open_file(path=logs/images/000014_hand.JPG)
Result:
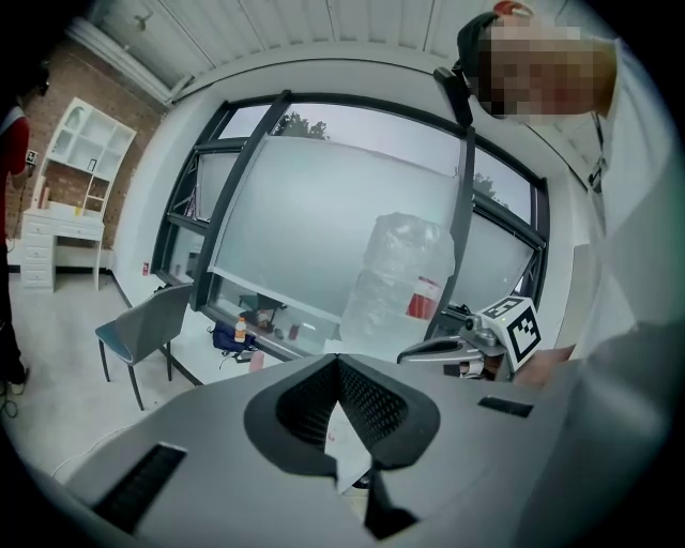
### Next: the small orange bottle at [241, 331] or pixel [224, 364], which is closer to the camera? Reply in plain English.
Of the small orange bottle at [241, 331] and pixel [224, 364], nearest the camera position is pixel [224, 364].

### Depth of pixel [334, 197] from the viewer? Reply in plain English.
Looking through the camera, pixel [334, 197] is about 105.5 cm away.

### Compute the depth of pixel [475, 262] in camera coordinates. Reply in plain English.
From the lens, pixel [475, 262] is about 101.7 cm away.

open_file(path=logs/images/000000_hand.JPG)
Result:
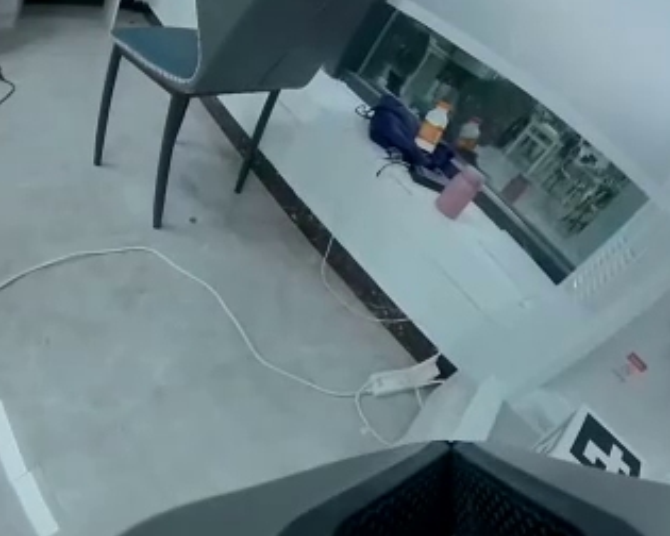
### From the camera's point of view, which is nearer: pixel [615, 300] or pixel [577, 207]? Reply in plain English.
Of pixel [615, 300] and pixel [577, 207], the one in front from the camera's view is pixel [615, 300].

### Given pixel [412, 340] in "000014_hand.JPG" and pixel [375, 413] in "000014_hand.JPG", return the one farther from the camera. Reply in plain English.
Of pixel [412, 340] in "000014_hand.JPG" and pixel [375, 413] in "000014_hand.JPG", the camera is farther from pixel [412, 340] in "000014_hand.JPG".

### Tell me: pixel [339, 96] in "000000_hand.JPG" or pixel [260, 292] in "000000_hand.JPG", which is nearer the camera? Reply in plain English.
In the comparison between pixel [339, 96] in "000000_hand.JPG" and pixel [260, 292] in "000000_hand.JPG", the closer to the camera is pixel [260, 292] in "000000_hand.JPG".

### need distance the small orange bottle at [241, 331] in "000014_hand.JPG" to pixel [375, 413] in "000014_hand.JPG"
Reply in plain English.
In the real scene, the small orange bottle at [241, 331] in "000014_hand.JPG" and pixel [375, 413] in "000014_hand.JPG" are separated by 119.8 cm, point to point.

